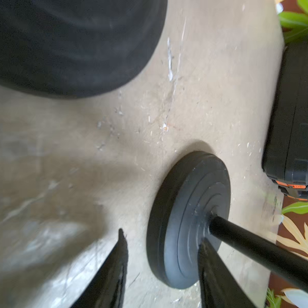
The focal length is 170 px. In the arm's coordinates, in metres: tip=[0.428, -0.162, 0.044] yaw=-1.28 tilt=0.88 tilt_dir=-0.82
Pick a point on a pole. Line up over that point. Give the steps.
Pole: pixel (294, 264)
Going straight down, the gripper lands at: (133, 228)
Gap right in the image ≈ 0.059 m
Gap up in the image ≈ -0.015 m
Image right, in the arm's axes = (cos(yaw), sin(yaw)) = (cos(-1.28), sin(-1.28)) = (0.287, -0.958)
Image up, in the arm's axes = (-sin(yaw), cos(yaw)) = (0.958, 0.287)
Move = gap right * image right + gap up * image up = 0.059 * (0.287, -0.958) + (-0.015) * (0.958, 0.287) = (0.003, -0.061) m
Goal = tip + move = (0.428, -0.162) + (0.003, -0.061) = (0.431, -0.223) m
Length of the move = sqrt(0.003^2 + (-0.061)^2) = 0.061 m
Lined up already (within 0.02 m)? 0.061 >= 0.02, so no
